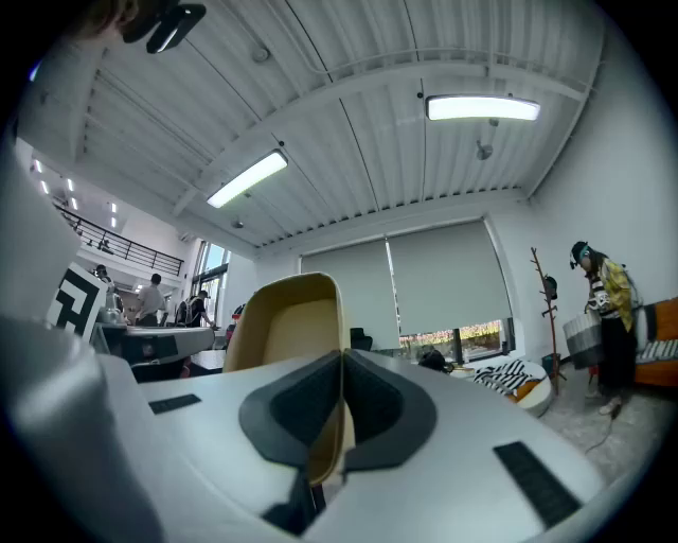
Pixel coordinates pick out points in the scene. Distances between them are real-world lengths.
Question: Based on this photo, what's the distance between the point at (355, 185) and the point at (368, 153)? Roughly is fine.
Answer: approx. 0.5 meters

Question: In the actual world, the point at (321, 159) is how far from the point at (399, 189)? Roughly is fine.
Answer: approx. 1.2 meters

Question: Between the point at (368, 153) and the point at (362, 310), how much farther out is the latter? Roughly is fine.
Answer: approx. 0.9 meters

